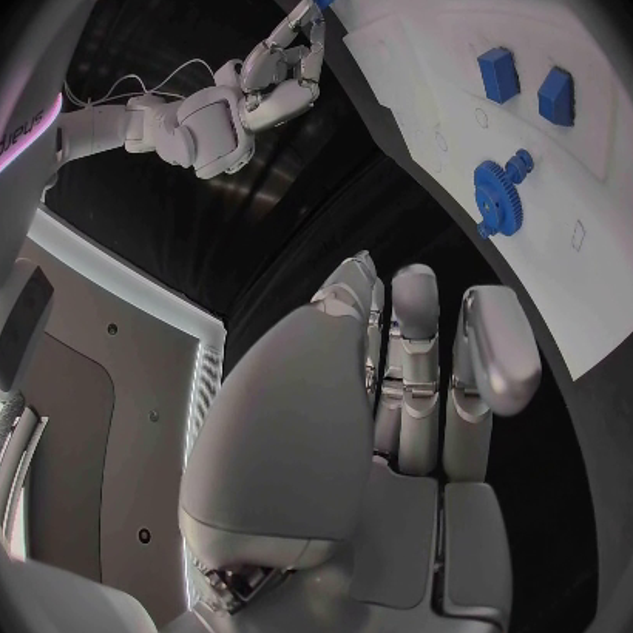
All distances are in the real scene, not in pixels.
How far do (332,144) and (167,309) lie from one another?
4.354ft

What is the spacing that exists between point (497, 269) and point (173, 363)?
1.602m

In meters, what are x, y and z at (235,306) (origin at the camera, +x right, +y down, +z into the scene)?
(-0.605, -0.065, 1.510)

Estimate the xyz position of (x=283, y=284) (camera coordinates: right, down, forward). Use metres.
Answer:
(-0.175, -0.134, 1.098)

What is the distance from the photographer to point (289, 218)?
112.1 cm

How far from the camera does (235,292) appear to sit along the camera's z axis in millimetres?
1441

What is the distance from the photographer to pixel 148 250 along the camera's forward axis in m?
1.099

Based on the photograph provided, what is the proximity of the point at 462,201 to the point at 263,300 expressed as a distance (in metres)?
1.104

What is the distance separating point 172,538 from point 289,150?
6.296ft

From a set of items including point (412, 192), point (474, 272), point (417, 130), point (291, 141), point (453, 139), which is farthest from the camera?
point (291, 141)

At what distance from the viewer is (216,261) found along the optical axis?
124.8 cm

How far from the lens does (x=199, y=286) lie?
136.0 cm

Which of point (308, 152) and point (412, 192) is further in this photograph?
point (308, 152)

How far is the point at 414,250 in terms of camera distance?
1.974 feet

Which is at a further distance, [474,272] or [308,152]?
[308,152]

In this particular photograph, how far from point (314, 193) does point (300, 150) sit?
0.659 ft

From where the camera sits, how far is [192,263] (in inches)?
48.37

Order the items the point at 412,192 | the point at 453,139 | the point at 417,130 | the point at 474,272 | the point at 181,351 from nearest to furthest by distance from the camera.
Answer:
the point at 453,139 < the point at 417,130 < the point at 474,272 < the point at 412,192 < the point at 181,351

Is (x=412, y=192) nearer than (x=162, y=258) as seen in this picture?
Yes

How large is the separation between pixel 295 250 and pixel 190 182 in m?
0.633

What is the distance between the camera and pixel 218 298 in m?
1.460

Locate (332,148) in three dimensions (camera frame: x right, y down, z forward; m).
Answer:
(0.072, -0.645, 0.898)

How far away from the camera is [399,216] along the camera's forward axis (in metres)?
0.681
